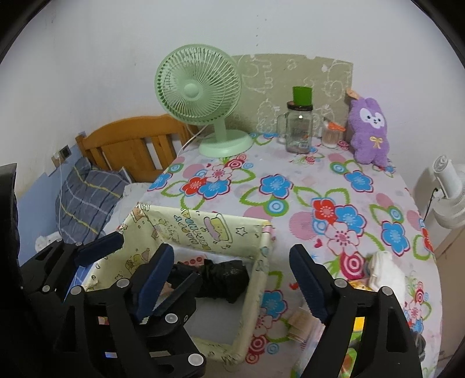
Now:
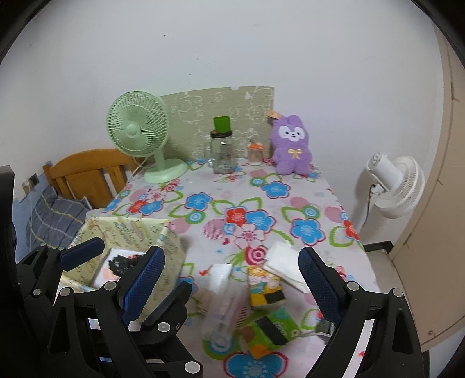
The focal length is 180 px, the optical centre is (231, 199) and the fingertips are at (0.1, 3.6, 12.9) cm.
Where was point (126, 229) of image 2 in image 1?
[193, 226]
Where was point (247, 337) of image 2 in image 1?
[344, 367]
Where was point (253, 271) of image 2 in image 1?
[355, 287]
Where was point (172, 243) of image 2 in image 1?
[268, 253]
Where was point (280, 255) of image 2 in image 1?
[386, 271]
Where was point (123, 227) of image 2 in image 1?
[189, 224]
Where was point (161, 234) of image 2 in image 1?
[263, 245]
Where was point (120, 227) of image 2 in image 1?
[185, 223]
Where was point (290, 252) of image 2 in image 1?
[393, 268]
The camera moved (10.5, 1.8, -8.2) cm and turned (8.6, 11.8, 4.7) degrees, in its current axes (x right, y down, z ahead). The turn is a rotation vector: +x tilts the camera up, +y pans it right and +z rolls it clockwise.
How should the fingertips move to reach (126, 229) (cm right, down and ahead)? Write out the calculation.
Match in image 1: (193, 226)
Lens distortion: too large to triangulate
Depth by eye ≈ 28.9 cm
Right of the camera ≈ -19.5 cm
Down from the camera ≈ 5.6 cm
From the fingertips = (right, down, depth) − fingertips = (-19.5, 5.6, 28.9) − (0.1, 3.6, 12.9) = (-19.6, 2.0, 16.0) cm
Between the fingers? no
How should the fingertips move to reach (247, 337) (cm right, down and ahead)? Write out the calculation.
Match in image 1: (344, 367)
Lens distortion: too large to triangulate
Depth by eye ≈ 18.4 cm
Right of the camera ≈ 2.1 cm
Down from the camera ≈ 18.1 cm
From the fingertips = (right, down, depth) − fingertips = (2.1, 18.1, 18.4) − (0.1, 3.6, 12.9) = (2.0, 14.5, 5.5) cm
Between the fingers? no
